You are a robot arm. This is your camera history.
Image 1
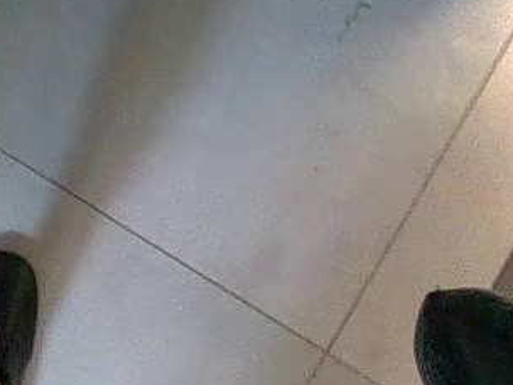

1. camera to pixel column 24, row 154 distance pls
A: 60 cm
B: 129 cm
A
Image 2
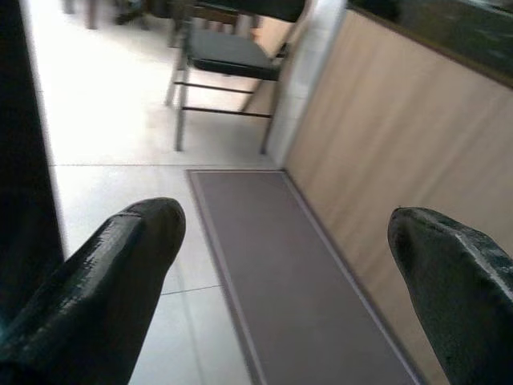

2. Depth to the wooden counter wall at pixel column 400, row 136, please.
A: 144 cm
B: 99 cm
B
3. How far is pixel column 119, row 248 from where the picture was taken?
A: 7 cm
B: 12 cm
A
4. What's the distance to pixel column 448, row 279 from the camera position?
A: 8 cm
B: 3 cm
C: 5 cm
A
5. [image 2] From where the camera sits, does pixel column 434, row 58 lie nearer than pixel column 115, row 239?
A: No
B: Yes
A
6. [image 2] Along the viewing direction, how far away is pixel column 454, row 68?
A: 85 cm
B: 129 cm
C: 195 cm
A
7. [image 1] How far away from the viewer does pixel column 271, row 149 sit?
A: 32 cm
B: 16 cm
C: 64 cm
C
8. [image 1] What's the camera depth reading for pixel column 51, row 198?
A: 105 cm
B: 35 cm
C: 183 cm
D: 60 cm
D
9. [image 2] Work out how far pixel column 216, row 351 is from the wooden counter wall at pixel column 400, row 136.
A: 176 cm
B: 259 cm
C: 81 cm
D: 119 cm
C
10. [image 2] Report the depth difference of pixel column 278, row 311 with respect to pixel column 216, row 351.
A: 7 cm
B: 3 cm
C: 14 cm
C
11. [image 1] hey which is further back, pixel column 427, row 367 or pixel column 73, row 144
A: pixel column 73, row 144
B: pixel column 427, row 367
A
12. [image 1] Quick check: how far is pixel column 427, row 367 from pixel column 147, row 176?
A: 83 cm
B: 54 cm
B
